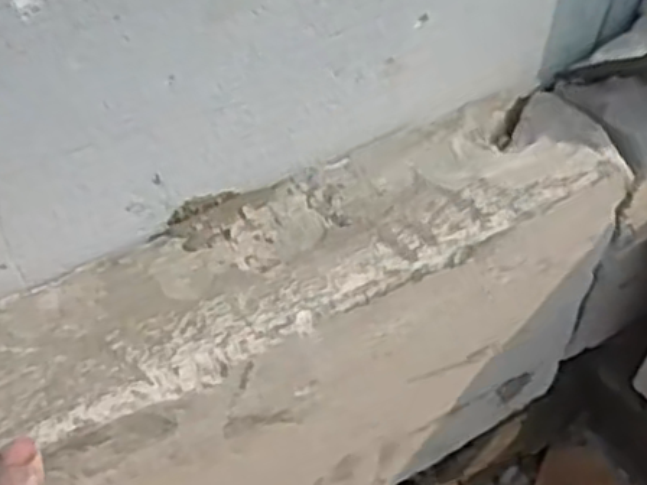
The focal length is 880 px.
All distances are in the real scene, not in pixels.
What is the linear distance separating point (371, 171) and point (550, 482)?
0.356 meters

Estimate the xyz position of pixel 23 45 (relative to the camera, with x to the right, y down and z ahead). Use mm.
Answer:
(-103, -68, 293)

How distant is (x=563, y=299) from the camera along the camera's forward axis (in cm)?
50.0

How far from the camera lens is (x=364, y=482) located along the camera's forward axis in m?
0.492

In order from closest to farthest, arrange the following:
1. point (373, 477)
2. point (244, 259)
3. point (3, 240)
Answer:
point (3, 240) → point (244, 259) → point (373, 477)

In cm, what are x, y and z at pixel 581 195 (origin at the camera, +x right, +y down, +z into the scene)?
(11.9, -2.2, 42.2)

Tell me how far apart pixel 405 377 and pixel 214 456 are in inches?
4.31

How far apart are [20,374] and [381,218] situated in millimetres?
168

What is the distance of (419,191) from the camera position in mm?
410

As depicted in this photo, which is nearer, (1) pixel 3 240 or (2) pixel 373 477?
(1) pixel 3 240

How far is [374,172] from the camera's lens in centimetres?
41.9

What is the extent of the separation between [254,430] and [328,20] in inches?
7.06

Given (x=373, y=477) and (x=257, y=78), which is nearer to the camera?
(x=257, y=78)

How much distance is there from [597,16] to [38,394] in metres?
0.362

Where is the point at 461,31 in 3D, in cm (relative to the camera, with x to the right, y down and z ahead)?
(6.6, -10.3, 43.3)

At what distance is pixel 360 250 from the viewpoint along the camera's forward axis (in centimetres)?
38.1

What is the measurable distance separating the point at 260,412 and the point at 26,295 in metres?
0.110

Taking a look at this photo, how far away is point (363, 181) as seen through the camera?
413 millimetres

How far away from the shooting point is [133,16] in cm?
31.2

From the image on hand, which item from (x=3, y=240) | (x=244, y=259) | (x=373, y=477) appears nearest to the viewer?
(x=3, y=240)

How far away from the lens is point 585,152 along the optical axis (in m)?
0.435

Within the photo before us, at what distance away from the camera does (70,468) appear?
31.9 centimetres

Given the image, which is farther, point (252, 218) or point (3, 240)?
point (252, 218)
